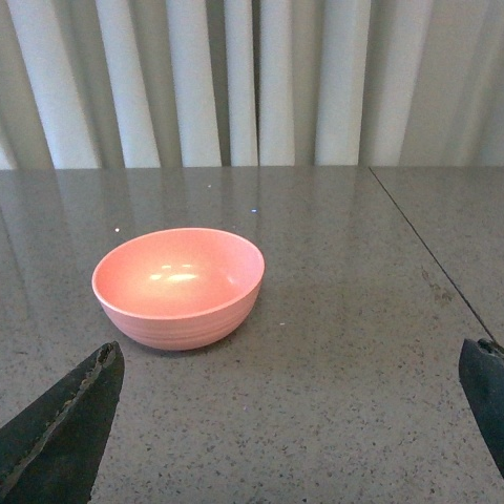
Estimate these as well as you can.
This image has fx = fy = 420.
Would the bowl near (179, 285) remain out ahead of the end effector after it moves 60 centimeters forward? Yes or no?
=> No
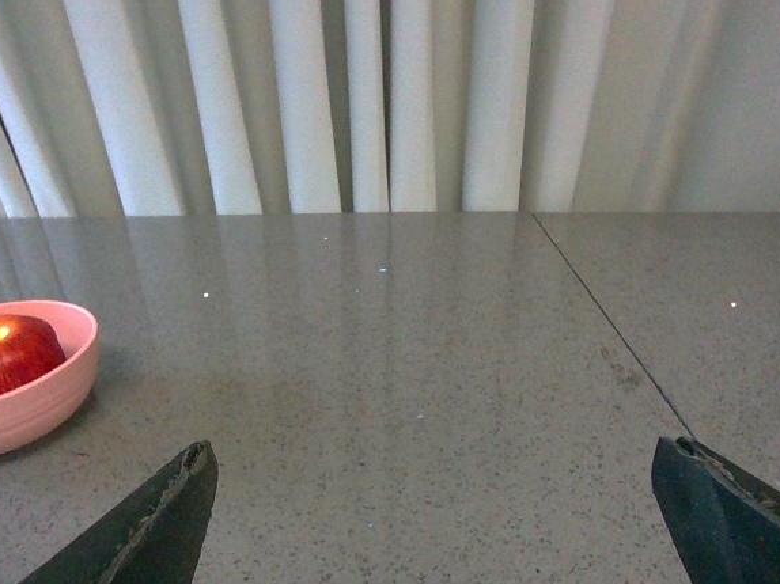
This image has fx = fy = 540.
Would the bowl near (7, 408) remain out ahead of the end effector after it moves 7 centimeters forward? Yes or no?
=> Yes
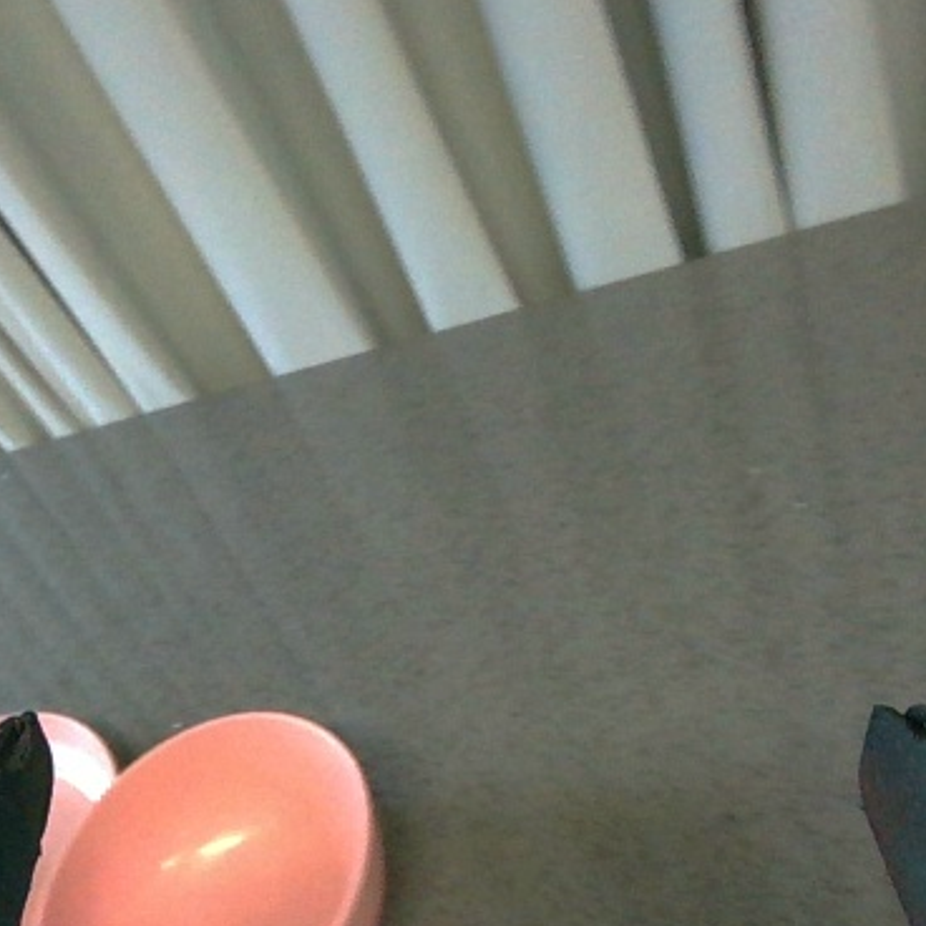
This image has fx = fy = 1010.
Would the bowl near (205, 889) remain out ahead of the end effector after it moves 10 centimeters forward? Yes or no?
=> Yes
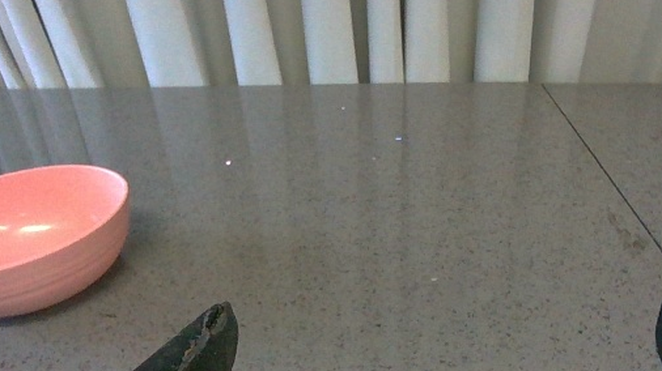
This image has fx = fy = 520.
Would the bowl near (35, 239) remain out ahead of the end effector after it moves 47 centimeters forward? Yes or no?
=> No
